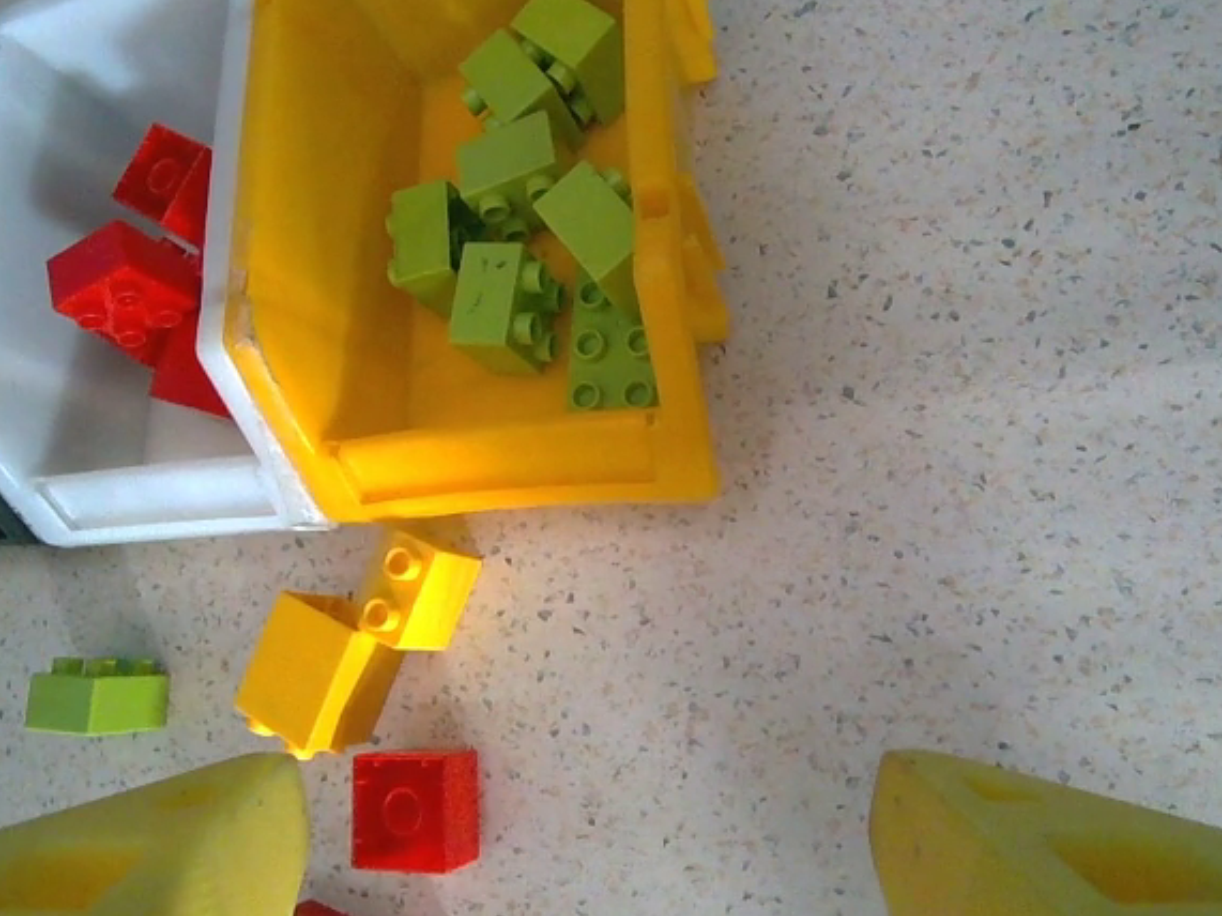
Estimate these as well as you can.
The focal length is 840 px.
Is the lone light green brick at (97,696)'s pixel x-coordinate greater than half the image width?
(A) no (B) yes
A
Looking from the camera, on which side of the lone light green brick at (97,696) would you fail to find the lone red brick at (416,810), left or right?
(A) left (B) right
A
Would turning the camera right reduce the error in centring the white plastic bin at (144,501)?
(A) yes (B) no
B
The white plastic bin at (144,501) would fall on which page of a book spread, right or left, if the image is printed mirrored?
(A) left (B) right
B
